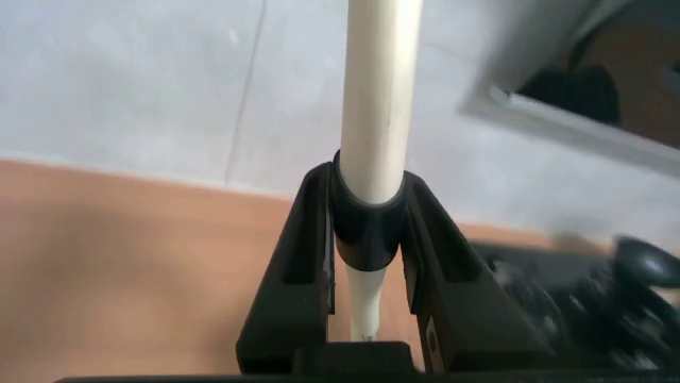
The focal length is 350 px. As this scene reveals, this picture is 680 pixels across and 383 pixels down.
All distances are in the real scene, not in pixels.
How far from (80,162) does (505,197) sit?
3.348 ft

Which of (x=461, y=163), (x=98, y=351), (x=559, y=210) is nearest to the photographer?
(x=98, y=351)

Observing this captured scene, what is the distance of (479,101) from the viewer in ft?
2.381

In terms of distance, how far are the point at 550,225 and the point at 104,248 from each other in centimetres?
123.1

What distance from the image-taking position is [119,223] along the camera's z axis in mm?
558

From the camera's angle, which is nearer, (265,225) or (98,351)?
(98,351)

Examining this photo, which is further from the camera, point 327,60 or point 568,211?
point 568,211

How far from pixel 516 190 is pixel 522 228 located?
0.209m

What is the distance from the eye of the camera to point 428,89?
68.3cm

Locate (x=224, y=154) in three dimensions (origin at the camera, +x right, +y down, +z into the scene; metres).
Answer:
(-0.235, -0.085, 0.699)

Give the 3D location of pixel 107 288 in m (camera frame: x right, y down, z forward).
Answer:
(-0.328, 0.130, 0.477)

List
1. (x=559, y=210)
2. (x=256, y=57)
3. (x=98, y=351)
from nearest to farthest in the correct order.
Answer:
1. (x=98, y=351)
2. (x=256, y=57)
3. (x=559, y=210)

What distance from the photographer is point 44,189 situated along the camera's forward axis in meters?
0.547

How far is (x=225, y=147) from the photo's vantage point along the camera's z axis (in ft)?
2.253

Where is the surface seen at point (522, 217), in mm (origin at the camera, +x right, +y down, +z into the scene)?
(572, 66, 1073)

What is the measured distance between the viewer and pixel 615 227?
1.163 meters

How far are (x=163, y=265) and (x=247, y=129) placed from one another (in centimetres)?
28.9

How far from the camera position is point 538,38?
25.19 inches

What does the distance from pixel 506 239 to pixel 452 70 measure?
23.95 inches

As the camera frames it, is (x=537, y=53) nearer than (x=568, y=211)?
Yes

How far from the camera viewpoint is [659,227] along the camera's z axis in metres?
1.218

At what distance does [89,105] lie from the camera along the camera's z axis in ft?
1.880

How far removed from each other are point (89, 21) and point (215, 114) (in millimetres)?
220
